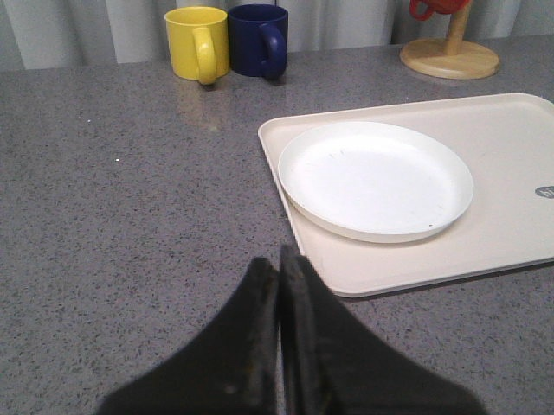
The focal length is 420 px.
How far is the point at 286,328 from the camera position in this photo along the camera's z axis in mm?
103

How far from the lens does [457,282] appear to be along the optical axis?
328mm

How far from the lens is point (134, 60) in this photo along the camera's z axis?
677 millimetres

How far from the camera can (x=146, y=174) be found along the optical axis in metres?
0.437

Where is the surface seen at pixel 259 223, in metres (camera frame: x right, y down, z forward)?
(-0.017, 0.032, 0.380)

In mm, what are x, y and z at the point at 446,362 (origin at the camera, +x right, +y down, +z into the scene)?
(108, 112, 276)

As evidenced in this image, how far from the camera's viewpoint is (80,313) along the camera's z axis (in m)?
0.304

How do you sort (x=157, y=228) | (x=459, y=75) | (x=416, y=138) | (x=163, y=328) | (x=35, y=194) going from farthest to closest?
(x=459, y=75), (x=416, y=138), (x=35, y=194), (x=157, y=228), (x=163, y=328)

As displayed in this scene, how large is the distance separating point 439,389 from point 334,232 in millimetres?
304

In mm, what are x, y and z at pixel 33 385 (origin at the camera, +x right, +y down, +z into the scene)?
(-151, 121, 263)

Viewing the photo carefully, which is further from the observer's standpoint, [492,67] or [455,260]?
[492,67]

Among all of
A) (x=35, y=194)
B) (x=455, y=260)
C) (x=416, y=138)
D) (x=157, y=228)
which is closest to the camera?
(x=455, y=260)

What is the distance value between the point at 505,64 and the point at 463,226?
0.430 m

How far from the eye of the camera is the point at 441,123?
52.2 centimetres

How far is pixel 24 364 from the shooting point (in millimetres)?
273

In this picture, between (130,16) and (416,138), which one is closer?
(416,138)

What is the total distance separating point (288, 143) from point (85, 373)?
0.281 metres

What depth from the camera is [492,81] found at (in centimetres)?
62.5

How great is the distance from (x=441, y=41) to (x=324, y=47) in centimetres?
19.8

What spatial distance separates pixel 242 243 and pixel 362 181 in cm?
14.2

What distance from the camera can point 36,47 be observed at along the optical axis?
639 mm

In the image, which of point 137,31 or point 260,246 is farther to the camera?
point 137,31

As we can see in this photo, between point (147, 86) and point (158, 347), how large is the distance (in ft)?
1.384
